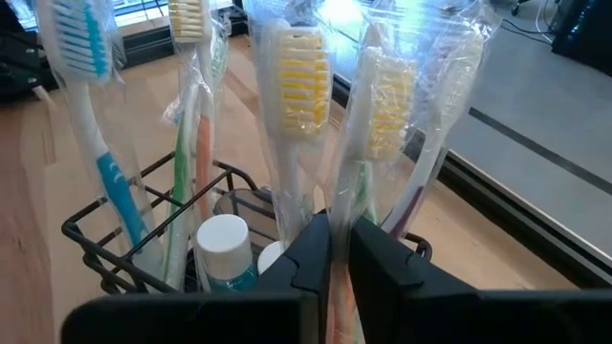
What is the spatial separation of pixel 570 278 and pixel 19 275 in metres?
0.397

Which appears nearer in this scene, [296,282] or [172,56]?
[296,282]

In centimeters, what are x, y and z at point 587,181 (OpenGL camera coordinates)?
(121.7, -4.3, -135.7)

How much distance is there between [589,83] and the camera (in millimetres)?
1840

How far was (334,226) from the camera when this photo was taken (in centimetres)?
9.5

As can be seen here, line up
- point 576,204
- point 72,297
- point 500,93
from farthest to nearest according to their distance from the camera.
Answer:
1. point 500,93
2. point 576,204
3. point 72,297

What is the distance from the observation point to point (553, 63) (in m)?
1.999

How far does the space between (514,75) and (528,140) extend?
0.638m

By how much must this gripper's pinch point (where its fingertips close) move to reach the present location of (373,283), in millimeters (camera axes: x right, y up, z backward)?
(4, -8, 35)

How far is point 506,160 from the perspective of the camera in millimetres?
1467

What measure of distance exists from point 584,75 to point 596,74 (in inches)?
2.87

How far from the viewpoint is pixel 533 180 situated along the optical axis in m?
1.378

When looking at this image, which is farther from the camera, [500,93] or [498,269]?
[500,93]

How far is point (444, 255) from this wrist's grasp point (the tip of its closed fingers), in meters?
0.153

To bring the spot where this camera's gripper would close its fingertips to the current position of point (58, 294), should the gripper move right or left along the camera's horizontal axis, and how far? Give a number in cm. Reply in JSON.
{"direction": "left", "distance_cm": 19.1}

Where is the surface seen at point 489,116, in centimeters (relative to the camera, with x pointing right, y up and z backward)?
(96.4, 30.2, -168.0)

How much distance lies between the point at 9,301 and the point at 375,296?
0.907ft

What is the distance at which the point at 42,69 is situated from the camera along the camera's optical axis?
0.399 meters

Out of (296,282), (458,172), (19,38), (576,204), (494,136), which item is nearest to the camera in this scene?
(296,282)

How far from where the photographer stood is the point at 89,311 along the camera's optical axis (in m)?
0.035

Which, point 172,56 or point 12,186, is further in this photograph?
point 172,56

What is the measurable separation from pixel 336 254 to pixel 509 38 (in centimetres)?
276.3

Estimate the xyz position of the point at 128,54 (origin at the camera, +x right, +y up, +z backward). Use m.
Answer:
(-0.268, 0.170, -0.449)

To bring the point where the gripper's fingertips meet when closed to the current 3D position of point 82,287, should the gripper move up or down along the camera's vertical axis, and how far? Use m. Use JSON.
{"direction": "down", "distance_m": 0.065}

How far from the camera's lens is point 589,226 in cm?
120.2

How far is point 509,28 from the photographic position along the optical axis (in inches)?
92.54

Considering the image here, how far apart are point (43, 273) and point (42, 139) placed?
0.178 metres
